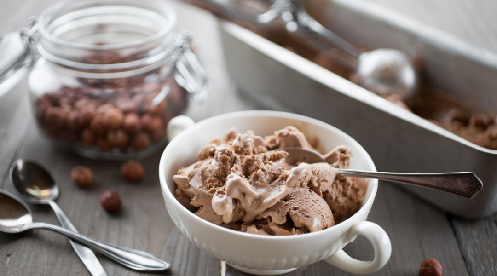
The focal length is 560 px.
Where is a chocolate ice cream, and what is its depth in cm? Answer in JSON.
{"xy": [267, 186], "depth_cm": 29.1}
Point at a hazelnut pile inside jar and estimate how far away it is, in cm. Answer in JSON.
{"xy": [111, 113], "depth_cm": 37.1}
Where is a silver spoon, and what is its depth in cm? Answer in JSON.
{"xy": [422, 180], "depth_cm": 28.1}
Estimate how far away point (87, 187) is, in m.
0.369
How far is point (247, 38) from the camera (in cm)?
43.0
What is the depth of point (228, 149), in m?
0.300
